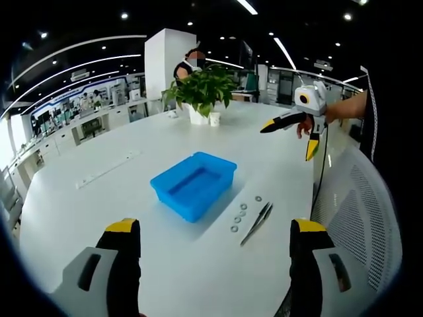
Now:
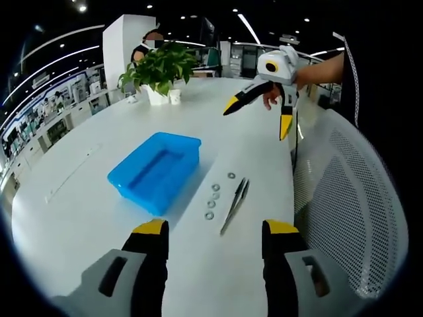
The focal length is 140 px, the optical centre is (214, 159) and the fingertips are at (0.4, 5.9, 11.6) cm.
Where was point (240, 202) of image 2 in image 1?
[262, 221]
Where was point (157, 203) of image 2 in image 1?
[193, 212]
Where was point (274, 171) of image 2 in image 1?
[296, 199]
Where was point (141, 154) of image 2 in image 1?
[182, 169]
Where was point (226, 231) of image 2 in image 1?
[246, 243]
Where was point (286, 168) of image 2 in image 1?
[308, 197]
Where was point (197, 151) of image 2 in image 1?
[232, 174]
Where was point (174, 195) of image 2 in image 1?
[207, 207]
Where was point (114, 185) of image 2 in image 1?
[155, 189]
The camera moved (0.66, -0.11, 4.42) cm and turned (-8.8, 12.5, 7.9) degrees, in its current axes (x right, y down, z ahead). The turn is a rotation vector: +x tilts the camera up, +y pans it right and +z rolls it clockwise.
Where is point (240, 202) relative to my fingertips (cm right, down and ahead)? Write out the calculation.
In image 1: (262, 221)
Lens distortion: too large to triangulate
Estimated depth ≈ 22.6 cm
Right of the camera ≈ 4.5 cm
Down from the camera ≈ 7.3 cm
Offset = (right, down, depth) − fingertips = (4.5, 7.3, 22.6) − (0.4, 5.9, 11.6) = (4.1, 1.4, 11.0) cm
Between the fingers? no
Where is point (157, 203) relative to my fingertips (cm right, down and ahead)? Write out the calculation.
In image 1: (193, 212)
Lens distortion: too large to triangulate
Estimated depth ≈ 18.2 cm
Right of the camera ≈ -8.1 cm
Down from the camera ≈ 6.4 cm
Offset = (right, down, depth) − fingertips = (-8.1, 6.4, 18.2) − (0.4, 5.9, 11.6) = (-8.5, 0.5, 6.6) cm
Between the fingers? no
